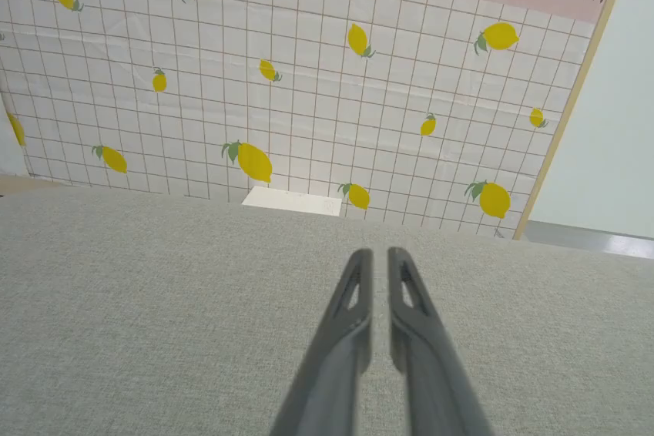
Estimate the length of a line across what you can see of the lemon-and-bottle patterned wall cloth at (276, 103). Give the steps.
Physical size ≈ 128.6 cm
Edge pixels: (6, 103), (565, 103)
Apparent size = 565 - 6 = 559 px
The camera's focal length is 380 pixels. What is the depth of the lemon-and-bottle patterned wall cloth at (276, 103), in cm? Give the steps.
Depth = focal length * physical size / apparent size = 380 * 128.6 / 559 = 87.4 cm
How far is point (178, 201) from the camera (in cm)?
41.9
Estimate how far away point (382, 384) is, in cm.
23.3
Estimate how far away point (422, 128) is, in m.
0.86
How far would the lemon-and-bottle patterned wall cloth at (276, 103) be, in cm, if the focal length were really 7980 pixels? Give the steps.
Depth = focal length * physical size / apparent size = 7980 * 128.6 / 559 = 1835.8 cm
